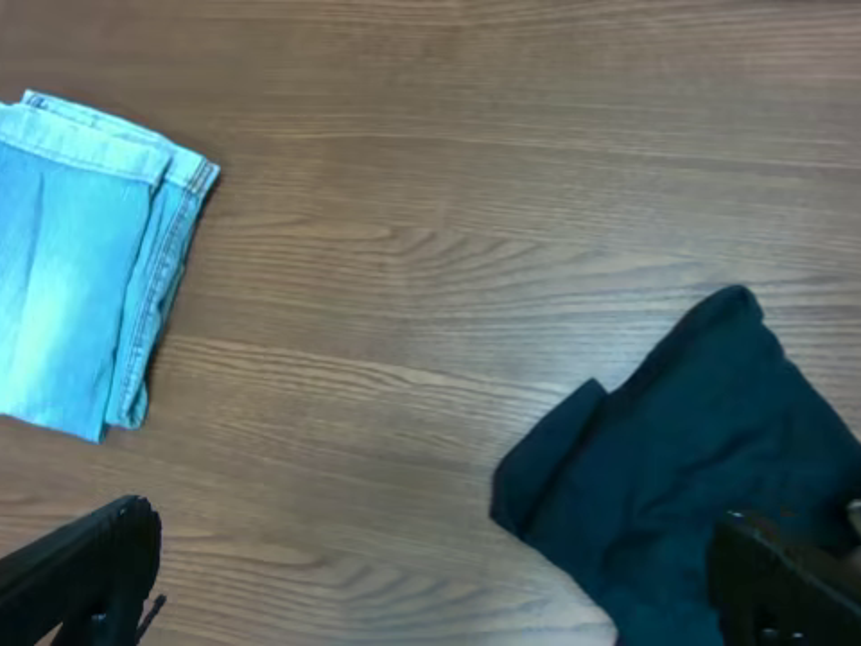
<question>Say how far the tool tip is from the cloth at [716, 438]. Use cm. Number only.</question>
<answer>40.0</answer>
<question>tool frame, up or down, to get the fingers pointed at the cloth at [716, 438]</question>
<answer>down</answer>
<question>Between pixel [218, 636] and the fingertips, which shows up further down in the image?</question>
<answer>pixel [218, 636]</answer>
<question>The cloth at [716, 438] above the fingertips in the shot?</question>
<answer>yes</answer>
